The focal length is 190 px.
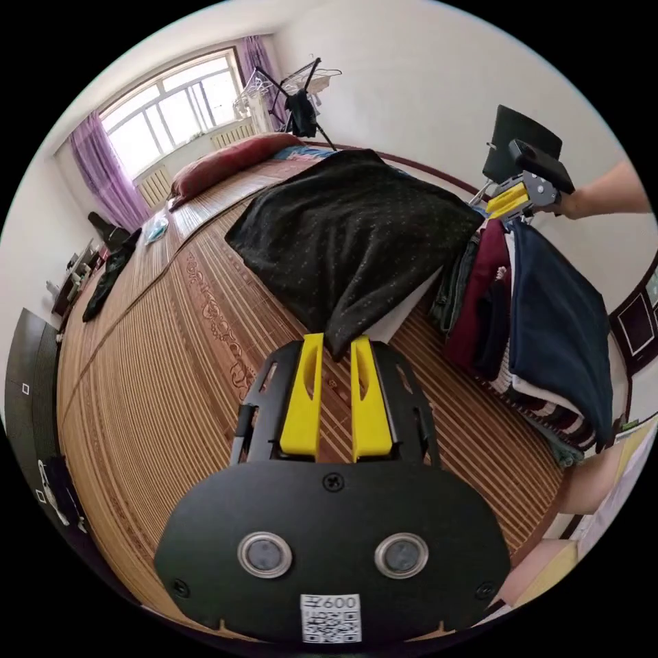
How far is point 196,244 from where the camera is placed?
0.49 m

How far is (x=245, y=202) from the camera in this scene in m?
0.54

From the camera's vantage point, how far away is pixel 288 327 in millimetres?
314

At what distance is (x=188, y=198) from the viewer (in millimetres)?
713

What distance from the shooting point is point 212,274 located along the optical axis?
0.41m
